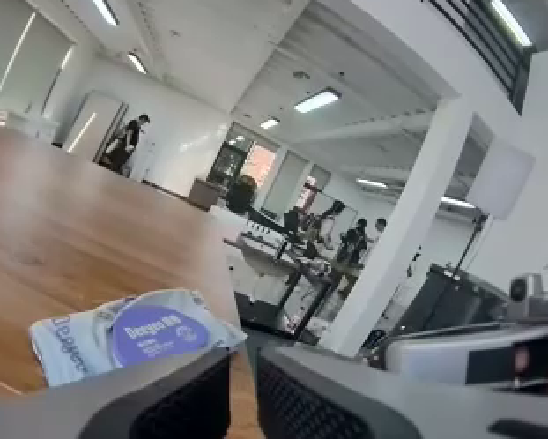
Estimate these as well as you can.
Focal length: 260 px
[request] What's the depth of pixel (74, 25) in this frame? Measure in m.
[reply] 3.304 meters.
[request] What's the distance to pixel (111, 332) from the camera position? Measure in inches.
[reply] 8.2 inches.
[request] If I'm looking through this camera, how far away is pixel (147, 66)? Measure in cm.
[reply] 388.4 centimeters.
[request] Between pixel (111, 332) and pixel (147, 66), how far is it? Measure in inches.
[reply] 197.7 inches.
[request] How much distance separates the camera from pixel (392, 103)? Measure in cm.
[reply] 309.3 centimeters.
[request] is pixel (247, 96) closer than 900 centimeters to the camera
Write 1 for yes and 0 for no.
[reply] 1
